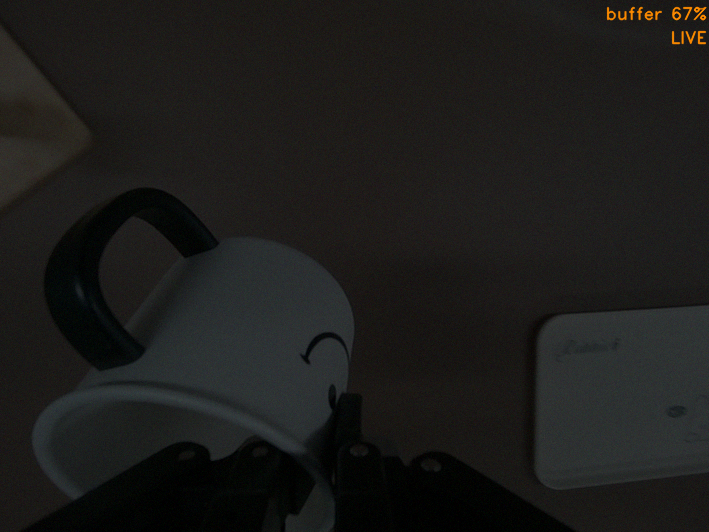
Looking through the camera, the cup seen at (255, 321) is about 13.9 centimeters away.
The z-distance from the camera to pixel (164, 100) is 43.7 centimeters.
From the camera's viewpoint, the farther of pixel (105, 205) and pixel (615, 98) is pixel (615, 98).
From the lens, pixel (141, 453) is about 15.9 centimeters away.
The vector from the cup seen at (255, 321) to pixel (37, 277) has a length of 41.7 centimeters.
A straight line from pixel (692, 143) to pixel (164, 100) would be 61.8 centimeters long.
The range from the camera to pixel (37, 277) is 43.4 centimeters.
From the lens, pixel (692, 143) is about 52.5 centimeters away.
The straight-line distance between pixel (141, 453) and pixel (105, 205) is 9.4 centimeters.
